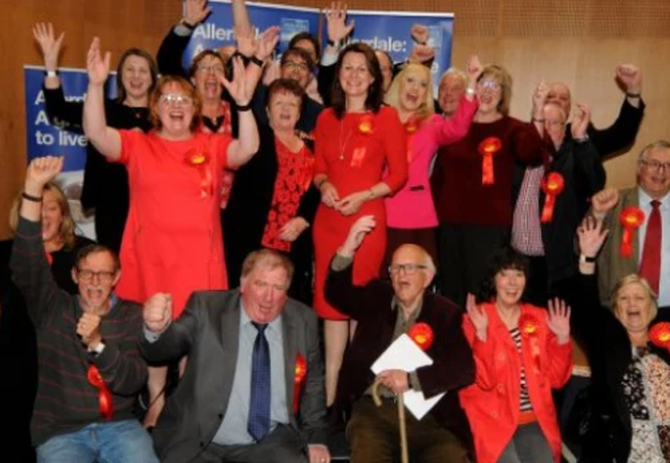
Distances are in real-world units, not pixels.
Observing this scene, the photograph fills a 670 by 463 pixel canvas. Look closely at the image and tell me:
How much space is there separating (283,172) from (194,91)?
672 mm

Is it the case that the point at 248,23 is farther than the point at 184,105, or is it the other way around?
the point at 248,23

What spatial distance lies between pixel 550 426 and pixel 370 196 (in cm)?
137

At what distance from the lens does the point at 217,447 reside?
3.13m

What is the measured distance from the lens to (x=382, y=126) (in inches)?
155

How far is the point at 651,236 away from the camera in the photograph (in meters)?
4.09

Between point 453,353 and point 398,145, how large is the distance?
1133mm

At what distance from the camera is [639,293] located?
11.5 ft

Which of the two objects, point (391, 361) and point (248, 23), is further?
point (248, 23)

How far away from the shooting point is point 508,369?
335cm

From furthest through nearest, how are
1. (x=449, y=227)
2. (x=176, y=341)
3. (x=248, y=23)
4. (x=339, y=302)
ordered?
(x=248, y=23) > (x=449, y=227) > (x=339, y=302) > (x=176, y=341)

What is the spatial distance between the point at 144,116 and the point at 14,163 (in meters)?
1.41

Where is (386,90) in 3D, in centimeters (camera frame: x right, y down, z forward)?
(30, -82, 458)

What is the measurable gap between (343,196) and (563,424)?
2120 mm

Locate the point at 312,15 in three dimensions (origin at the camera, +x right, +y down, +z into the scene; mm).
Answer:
(-163, -1603, 5891)

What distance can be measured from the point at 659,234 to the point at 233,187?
2236 millimetres

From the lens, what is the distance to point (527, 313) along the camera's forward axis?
348 cm

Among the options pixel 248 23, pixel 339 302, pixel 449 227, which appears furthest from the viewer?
pixel 248 23

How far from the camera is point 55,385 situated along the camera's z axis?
314 centimetres

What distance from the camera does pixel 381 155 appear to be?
3.96 meters

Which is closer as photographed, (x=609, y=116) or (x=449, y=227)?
(x=449, y=227)

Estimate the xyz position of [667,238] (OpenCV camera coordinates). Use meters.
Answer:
(1.76, 0.04, 4.11)

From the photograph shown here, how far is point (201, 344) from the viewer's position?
3086 millimetres
